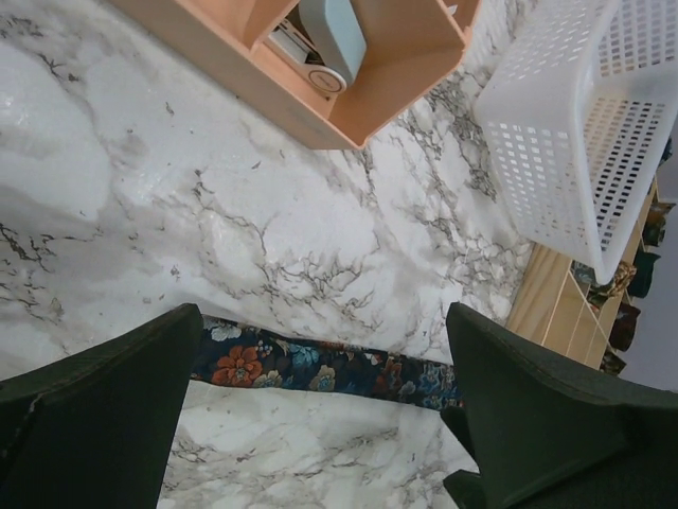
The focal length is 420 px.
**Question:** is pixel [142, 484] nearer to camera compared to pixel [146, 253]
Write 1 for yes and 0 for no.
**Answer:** 1

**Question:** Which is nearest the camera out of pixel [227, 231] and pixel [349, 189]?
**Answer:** pixel [227, 231]

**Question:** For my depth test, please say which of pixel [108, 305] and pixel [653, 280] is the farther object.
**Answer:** pixel [653, 280]

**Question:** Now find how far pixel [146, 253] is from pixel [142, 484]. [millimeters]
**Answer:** 127 millimetres

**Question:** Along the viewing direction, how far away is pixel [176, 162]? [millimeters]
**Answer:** 209 millimetres

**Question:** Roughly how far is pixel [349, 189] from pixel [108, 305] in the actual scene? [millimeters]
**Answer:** 169 millimetres

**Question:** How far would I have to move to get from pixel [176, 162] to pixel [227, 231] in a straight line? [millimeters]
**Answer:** 46 millimetres

